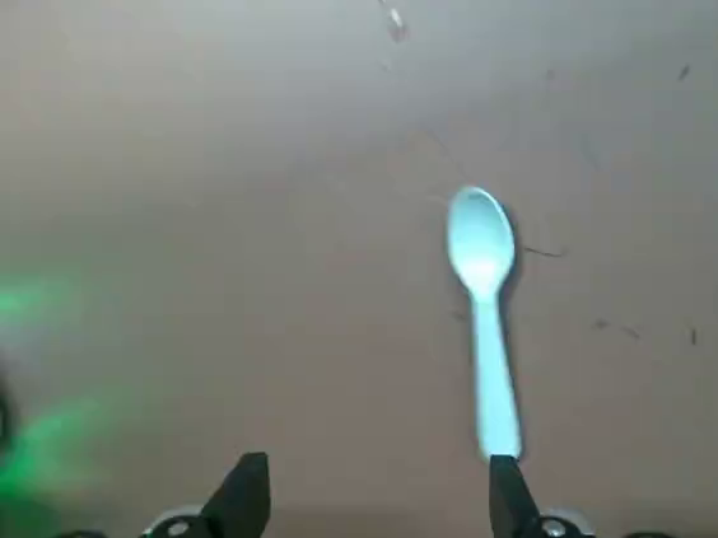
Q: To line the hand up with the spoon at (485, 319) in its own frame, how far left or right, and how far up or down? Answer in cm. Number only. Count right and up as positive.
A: 5, 3
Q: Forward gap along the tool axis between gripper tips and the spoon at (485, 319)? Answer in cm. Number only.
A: 12
